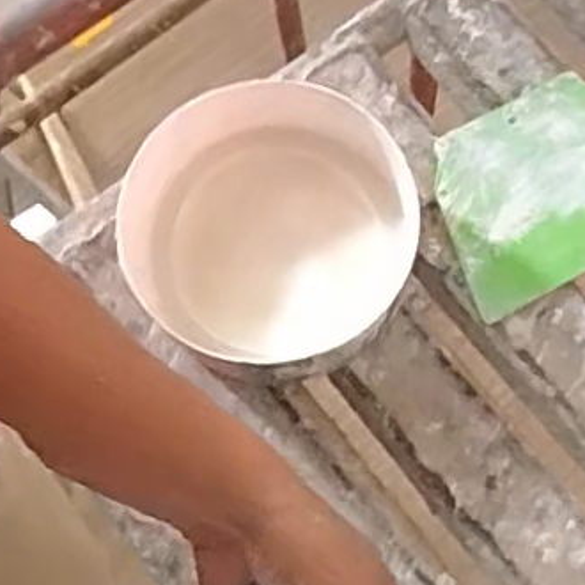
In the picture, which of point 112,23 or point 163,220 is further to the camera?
point 112,23

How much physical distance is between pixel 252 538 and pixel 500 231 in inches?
11.28

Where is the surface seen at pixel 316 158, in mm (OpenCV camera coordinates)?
(16, -87, 652)

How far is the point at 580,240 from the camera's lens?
0.626 m

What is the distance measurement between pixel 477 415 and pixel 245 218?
197 mm

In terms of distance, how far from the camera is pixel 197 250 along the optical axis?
2.158 feet

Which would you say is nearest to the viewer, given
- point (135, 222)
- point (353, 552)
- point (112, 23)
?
point (353, 552)

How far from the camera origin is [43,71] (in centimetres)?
76.4

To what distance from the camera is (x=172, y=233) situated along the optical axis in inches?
25.67

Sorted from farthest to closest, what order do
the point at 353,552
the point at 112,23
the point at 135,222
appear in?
the point at 112,23
the point at 135,222
the point at 353,552

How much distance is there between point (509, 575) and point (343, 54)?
36.1 cm

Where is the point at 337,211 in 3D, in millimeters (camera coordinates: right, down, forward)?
(30, -53, 655)

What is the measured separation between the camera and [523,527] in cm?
60.3

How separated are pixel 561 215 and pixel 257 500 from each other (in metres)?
0.302

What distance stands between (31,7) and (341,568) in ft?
1.512

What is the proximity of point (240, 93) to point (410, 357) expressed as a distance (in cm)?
19.6

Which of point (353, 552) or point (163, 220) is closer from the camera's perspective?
point (353, 552)

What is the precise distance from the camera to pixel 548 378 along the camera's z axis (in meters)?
0.622

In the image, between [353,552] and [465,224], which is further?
[465,224]

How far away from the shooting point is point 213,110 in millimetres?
611

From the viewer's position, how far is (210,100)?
1.977 ft

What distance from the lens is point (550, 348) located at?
634mm

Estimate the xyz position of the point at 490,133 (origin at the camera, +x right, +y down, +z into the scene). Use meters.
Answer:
(0.133, -0.107, 0.661)
